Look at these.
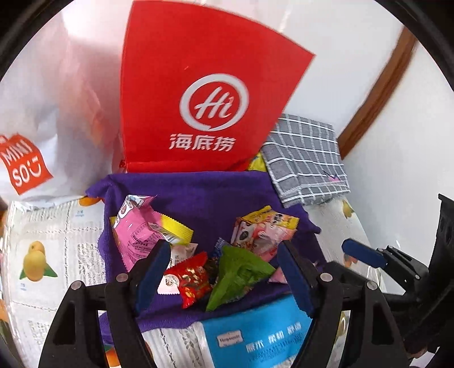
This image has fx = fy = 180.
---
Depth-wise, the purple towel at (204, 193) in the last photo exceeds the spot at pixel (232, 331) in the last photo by 15.6 centimeters.
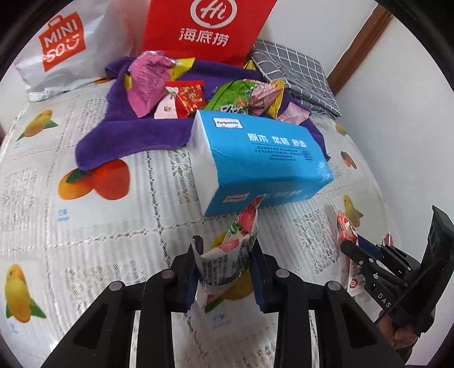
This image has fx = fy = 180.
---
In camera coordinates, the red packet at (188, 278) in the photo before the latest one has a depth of 17.1 centimeters.
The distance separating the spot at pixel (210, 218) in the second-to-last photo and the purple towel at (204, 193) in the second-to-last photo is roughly 4.8 centimeters.
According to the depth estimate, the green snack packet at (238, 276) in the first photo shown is 17.8 centimeters from the camera.
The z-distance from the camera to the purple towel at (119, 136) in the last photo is 14.4 centimeters.
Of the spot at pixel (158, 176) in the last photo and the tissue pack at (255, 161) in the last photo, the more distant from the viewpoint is the spot at pixel (158, 176) in the last photo.
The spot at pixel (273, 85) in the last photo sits 24.4 centimeters from the camera.
